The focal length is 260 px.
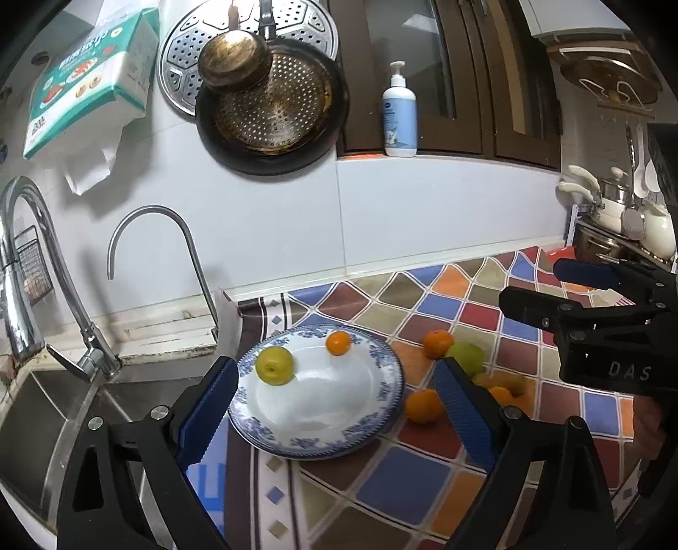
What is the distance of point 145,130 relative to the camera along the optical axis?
274 millimetres

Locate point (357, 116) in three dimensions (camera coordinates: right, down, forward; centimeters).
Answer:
(4.1, -31.8, 40.7)

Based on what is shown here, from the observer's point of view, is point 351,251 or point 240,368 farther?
point 351,251

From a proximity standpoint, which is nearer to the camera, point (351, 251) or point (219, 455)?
point (219, 455)

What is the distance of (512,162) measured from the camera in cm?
50.4

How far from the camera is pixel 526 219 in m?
0.513

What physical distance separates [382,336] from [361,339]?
3.7cm

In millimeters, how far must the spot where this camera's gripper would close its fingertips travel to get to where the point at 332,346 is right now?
215

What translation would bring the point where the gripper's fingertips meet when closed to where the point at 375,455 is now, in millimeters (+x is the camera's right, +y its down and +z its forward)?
(39, 130, 84)

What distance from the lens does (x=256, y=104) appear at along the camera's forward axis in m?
0.275

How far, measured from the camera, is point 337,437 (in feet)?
0.753

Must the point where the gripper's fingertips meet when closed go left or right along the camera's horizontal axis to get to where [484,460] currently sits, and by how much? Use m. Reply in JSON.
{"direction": "right", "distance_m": 0.047}

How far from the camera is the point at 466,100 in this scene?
41.9cm

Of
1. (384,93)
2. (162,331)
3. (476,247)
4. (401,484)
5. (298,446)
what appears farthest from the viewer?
(476,247)

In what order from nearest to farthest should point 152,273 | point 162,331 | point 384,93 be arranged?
point 384,93
point 152,273
point 162,331

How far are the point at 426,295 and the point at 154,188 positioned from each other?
0.515 m

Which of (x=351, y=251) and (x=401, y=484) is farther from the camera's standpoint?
(x=351, y=251)

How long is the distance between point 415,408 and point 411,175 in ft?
1.215

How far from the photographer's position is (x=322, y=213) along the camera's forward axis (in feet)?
1.356

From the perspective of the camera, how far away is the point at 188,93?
26.4 centimetres

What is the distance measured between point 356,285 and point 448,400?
36.4cm

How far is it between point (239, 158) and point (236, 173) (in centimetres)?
3.7

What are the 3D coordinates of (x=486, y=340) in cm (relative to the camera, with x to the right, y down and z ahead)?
(22.5, 8.0, 33.8)

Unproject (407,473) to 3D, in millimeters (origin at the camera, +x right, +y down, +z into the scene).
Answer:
(68, 174, 191)

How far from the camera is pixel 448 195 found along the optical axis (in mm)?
445

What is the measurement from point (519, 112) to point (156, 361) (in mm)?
1017

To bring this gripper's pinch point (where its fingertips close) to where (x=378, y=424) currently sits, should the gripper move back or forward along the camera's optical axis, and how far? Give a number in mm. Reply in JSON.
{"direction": "forward", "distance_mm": 103}
